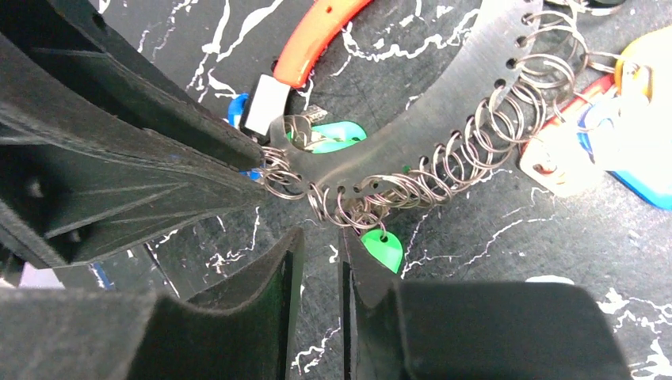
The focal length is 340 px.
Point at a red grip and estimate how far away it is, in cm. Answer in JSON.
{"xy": [322, 31], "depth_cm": 15.9}
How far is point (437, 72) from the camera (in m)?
0.15
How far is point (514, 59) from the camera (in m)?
0.14
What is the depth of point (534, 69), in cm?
13.3
